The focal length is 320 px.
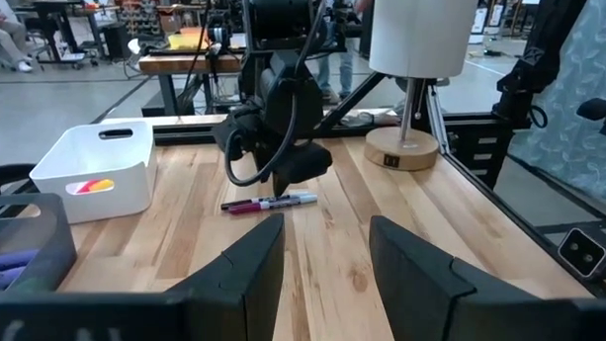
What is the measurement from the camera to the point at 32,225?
0.387 meters

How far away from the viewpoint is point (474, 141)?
30.06 inches

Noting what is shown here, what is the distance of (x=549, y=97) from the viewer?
7.218ft

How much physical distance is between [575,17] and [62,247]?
97.4 centimetres

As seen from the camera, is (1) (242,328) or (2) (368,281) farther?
(2) (368,281)

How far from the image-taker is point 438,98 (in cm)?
68.7

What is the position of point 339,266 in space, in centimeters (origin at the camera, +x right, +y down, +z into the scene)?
(4.4, 11.7, 38.8)

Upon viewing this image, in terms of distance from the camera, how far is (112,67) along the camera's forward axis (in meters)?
4.930

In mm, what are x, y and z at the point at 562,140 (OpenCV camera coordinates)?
(1778, -203, 2174)

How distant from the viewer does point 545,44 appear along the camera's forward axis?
0.681 metres

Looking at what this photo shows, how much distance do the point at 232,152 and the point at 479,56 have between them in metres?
5.406

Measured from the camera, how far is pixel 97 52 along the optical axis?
4926 millimetres

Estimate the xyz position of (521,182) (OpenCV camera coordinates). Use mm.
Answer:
(1565, 86, 2270)

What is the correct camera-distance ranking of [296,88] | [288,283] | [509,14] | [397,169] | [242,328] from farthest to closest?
1. [509,14]
2. [397,169]
3. [288,283]
4. [296,88]
5. [242,328]

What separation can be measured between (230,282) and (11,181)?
64.0 cm

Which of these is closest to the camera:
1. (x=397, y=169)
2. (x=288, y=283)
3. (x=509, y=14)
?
(x=288, y=283)

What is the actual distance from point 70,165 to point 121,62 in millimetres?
5441

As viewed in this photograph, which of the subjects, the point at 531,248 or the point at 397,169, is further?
the point at 397,169

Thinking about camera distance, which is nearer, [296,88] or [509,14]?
[296,88]

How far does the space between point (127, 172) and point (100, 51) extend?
5.624 metres

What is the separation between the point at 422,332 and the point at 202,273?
0.050 metres

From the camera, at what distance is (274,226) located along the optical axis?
9.4cm

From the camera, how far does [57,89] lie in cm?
409.6
